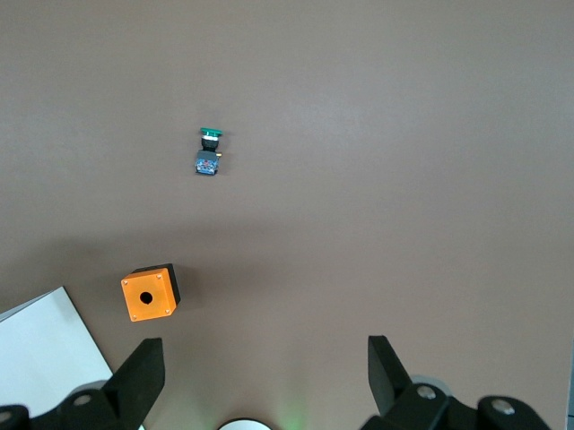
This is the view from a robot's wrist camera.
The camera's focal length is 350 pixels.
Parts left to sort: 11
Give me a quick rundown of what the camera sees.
A plain grey-beige surface with a small blue, black and green component near the upper middle and an orange and black box with a dark round hole below it. A white flat-sided object sits at the lower left, and two black gripper fingers come in from the bottom corners.

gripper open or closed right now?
Open

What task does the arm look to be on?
Unclear, maybe picking up a small part

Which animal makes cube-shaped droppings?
Wombats are known for producing cube-shaped droppings.

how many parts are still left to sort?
11 parts

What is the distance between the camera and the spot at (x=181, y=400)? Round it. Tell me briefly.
Roughly 70 cm.

